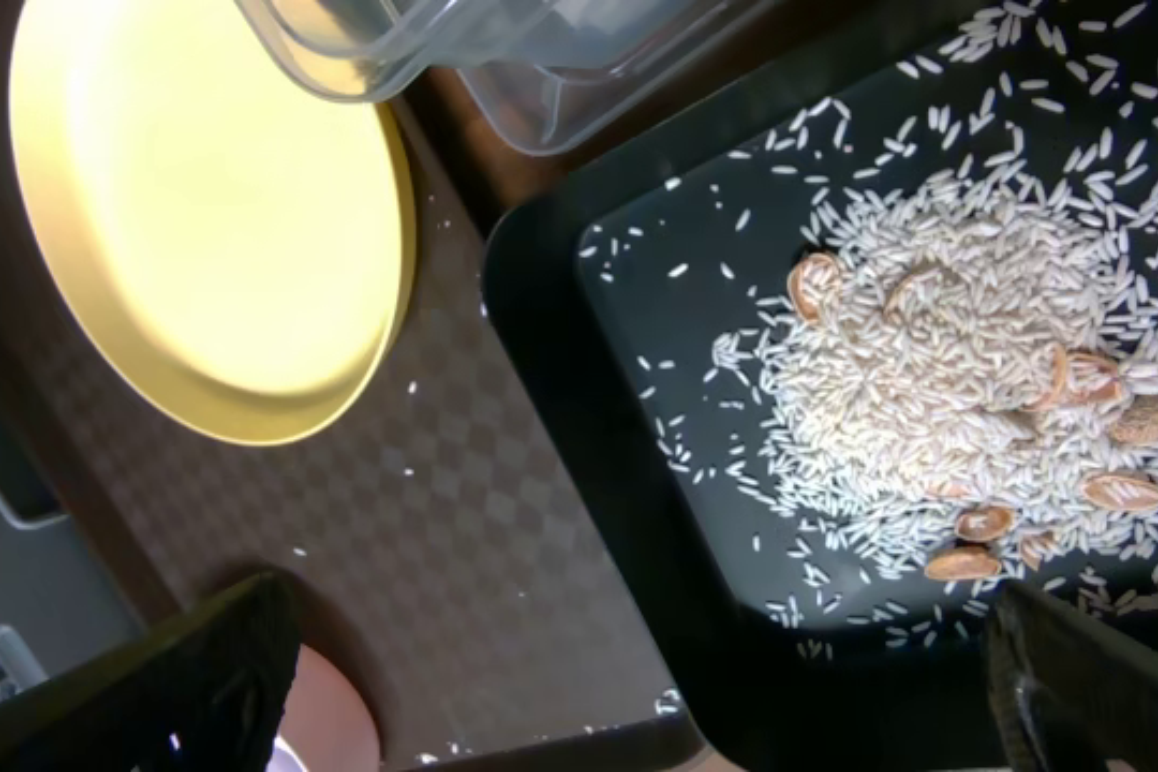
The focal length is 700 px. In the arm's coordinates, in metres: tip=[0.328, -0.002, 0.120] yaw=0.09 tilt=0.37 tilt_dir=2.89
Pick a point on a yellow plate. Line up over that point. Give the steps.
Yellow plate: at (219, 189)
Spot straight below the gripper: (779, 378)
Offset right in the image ≈ -0.217 m
Offset up in the image ≈ 0.052 m
Image right, in the arm's axes = (cos(yaw), sin(yaw)) = (cos(0.09), sin(0.09)) = (0.996, 0.090)
Image up, in the arm's axes = (-sin(yaw), cos(yaw)) = (-0.090, 0.996)
Move = offset right · image right + offset up · image up = -0.217 · (0.996, 0.090) + 0.052 · (-0.090, 0.996) = (-0.221, 0.032) m
Goal = tip + move = (0.328, -0.002) + (-0.221, 0.032) = (0.107, 0.030) m
Distance to move = √((-0.221)² + 0.032²) = 0.223 m
Lined up before moving (within 0.02 m)? 0.223 ≥ 0.02, so no
